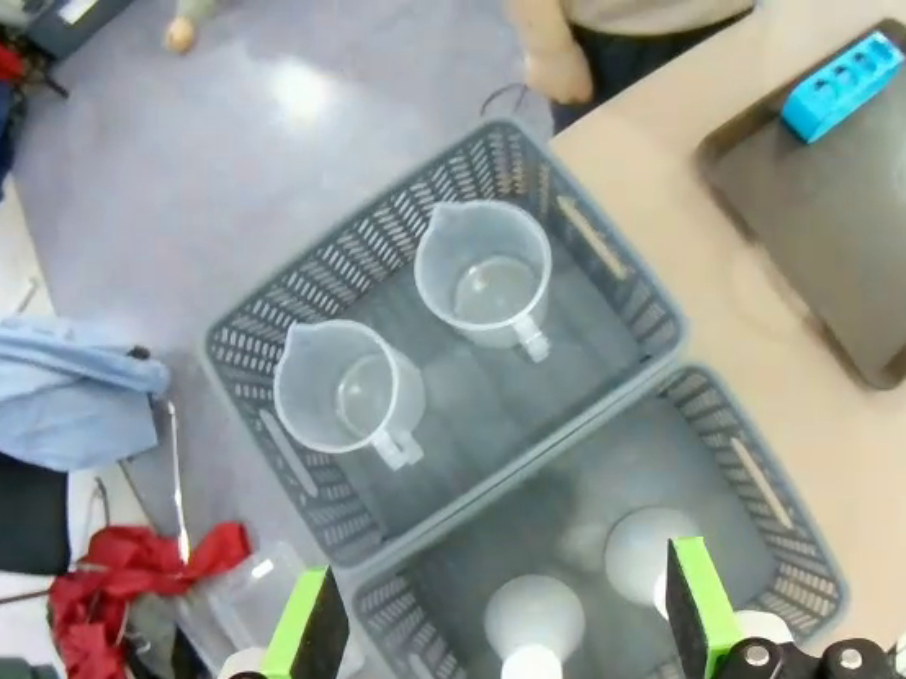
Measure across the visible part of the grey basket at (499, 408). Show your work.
Real size ≈ 30.4 cm
Opposite edges: (266, 455), (611, 226)
Size in the image = √((611 - 266)² + (455 - 226)²) = 414 px
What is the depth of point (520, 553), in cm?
49.7
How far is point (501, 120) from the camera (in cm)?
40.5
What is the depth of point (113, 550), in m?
1.374
